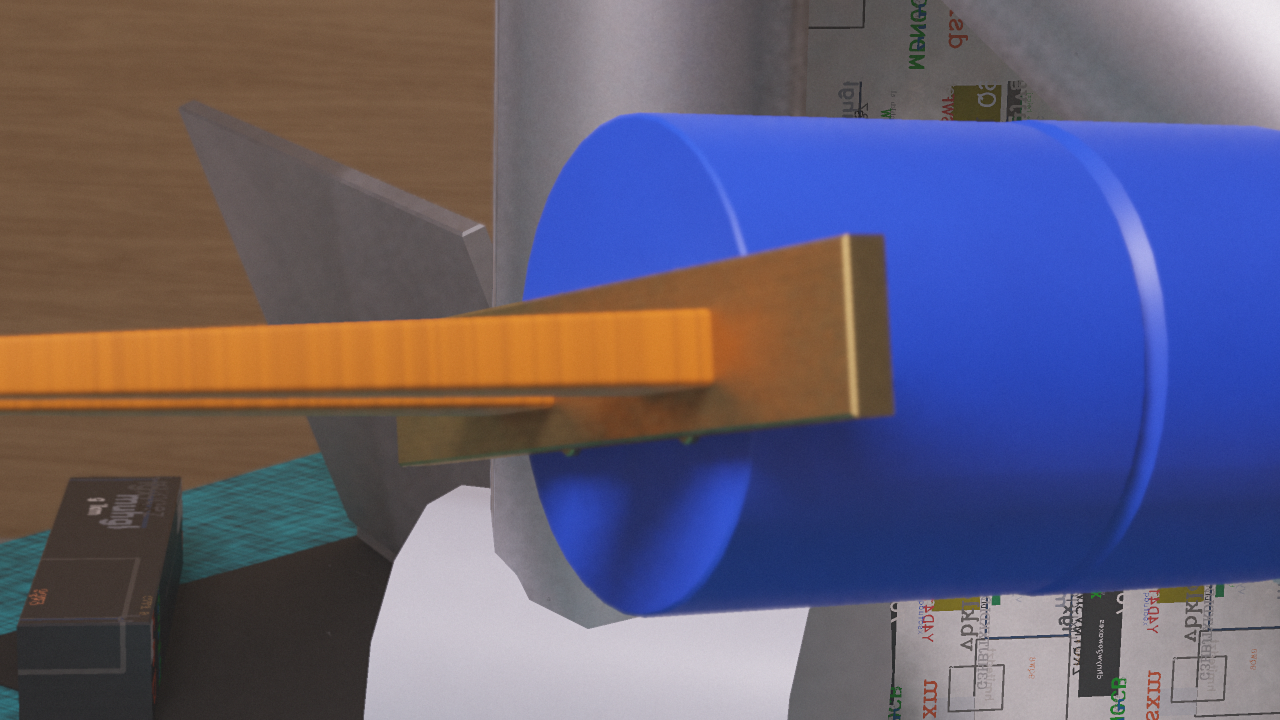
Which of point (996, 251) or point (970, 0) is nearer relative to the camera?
point (996, 251)

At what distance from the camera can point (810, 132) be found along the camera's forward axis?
0.411 meters

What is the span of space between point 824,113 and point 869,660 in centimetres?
12.9

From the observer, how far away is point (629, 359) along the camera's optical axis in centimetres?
37.8

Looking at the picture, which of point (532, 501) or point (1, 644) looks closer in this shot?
point (532, 501)

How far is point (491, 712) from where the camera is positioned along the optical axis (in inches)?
25.61

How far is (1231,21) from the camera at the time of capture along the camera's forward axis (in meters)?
0.506

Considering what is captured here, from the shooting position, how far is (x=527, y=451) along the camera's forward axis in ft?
1.407

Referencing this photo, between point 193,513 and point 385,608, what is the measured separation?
630 millimetres

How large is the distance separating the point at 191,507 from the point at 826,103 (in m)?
0.634

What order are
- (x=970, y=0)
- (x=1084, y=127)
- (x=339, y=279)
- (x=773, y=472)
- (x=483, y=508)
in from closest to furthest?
(x=773, y=472)
(x=1084, y=127)
(x=970, y=0)
(x=483, y=508)
(x=339, y=279)

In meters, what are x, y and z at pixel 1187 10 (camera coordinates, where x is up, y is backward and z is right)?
(0.059, -0.512, 0.093)

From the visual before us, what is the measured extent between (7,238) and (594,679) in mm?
3766

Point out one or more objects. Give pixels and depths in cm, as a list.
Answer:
- box (102,601): 102.6 cm

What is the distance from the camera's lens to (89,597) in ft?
3.381

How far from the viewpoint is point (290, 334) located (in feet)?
1.194

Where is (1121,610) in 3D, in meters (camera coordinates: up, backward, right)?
(-0.062, -0.754, 0.120)

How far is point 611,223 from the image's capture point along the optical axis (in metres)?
0.418
